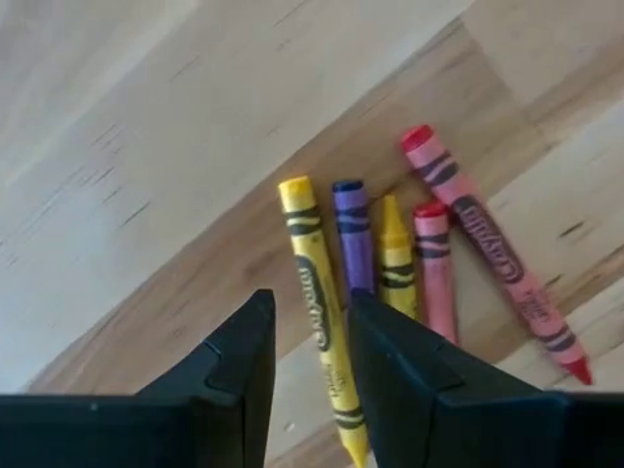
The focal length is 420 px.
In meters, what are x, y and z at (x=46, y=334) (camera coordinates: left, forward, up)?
(0.080, 0.119, -0.030)

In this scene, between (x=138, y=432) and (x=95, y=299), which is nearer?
(x=138, y=432)

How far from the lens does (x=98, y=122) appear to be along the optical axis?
10.7cm

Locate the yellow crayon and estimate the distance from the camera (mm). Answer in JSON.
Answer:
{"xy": [304, 260], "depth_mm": 114}

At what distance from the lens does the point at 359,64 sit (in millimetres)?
110

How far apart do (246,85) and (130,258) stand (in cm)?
5.8

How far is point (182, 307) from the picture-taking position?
12.1 centimetres

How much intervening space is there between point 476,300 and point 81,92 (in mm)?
124

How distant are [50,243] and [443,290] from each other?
0.367 feet

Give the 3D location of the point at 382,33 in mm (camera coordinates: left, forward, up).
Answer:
(-18, 108, 51)

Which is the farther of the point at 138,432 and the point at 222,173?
the point at 222,173

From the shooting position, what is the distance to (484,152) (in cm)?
11.7

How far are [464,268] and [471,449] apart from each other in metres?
0.076

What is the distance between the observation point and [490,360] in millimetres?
132

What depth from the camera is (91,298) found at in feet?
0.386

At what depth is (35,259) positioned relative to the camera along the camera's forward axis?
0.114 metres

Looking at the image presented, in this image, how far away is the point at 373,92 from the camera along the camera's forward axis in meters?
0.111
